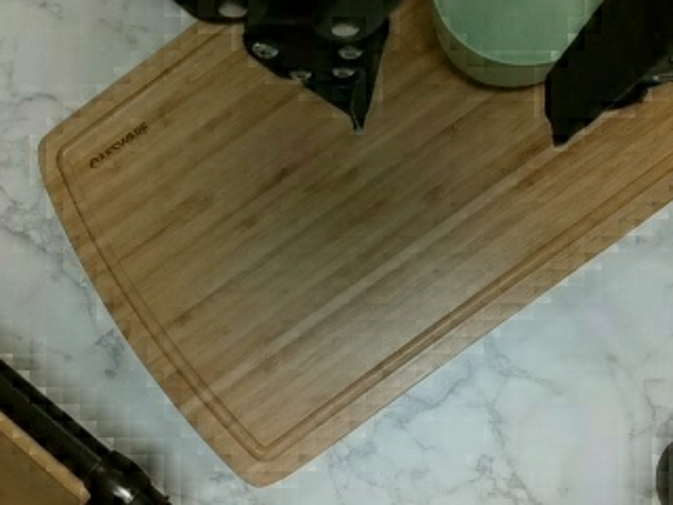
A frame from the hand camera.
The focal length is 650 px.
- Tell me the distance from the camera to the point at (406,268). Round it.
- 44 centimetres
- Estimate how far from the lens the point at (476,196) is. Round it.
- 44 centimetres
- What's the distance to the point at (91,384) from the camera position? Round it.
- 46 centimetres
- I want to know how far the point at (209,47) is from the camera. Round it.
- 47 centimetres
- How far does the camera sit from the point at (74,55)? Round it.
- 49 centimetres
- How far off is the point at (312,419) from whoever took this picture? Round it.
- 43 centimetres
